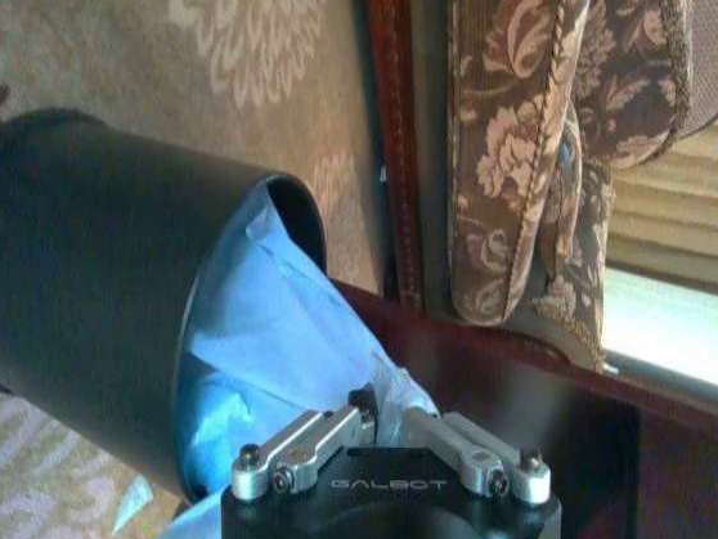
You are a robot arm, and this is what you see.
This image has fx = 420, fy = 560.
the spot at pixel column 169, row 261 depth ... 276 millimeters
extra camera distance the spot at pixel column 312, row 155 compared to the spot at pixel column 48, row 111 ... 492 millimeters
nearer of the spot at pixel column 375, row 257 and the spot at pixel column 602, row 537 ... the spot at pixel column 602, row 537
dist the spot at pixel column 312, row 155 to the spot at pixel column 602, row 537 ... 716 millimeters
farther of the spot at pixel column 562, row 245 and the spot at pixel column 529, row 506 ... the spot at pixel column 562, row 245
